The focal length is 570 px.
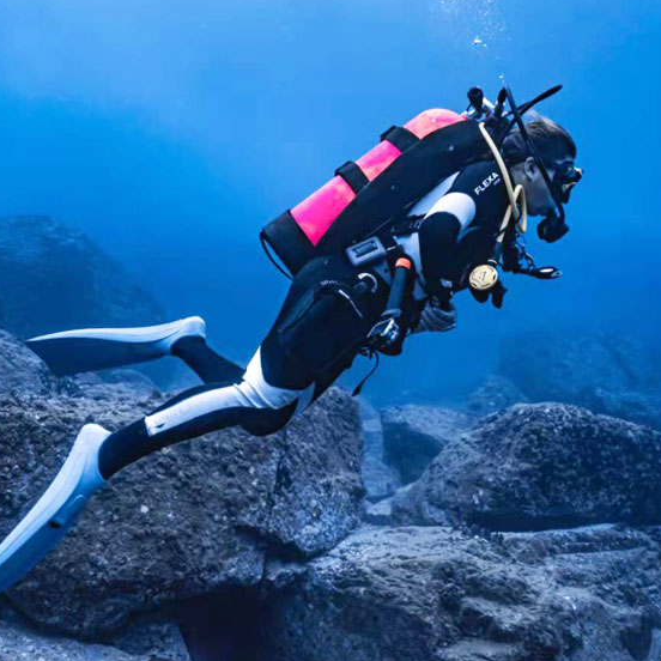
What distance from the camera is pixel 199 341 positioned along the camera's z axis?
4259mm

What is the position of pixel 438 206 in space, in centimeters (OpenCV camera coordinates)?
(55, -63, 282)

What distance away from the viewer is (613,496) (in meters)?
6.09

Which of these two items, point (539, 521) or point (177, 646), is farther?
point (539, 521)

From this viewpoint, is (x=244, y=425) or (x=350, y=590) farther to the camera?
(x=350, y=590)

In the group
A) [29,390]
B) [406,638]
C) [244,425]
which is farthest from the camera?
[29,390]

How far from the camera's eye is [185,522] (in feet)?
11.9

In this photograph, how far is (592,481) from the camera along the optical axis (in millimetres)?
5996

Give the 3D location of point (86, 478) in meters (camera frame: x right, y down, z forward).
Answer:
(-1.25, 0.75, 2.99)

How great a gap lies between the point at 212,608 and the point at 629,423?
482cm

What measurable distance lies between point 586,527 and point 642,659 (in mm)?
1460

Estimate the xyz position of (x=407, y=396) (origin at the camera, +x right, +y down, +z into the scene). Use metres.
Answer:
(4.40, 3.67, 32.59)

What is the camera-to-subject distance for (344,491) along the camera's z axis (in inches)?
201

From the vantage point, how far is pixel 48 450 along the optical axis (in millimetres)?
3538

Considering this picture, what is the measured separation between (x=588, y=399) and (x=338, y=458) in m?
16.3

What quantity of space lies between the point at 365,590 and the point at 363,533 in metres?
1.13

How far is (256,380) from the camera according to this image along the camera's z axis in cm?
318

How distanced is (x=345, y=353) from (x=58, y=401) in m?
2.25

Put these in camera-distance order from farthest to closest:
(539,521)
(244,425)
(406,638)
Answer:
(539,521) > (406,638) > (244,425)

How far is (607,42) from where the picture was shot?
165 ft

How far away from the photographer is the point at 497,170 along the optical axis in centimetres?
295

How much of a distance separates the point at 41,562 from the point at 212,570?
971 millimetres

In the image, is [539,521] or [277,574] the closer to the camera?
[277,574]
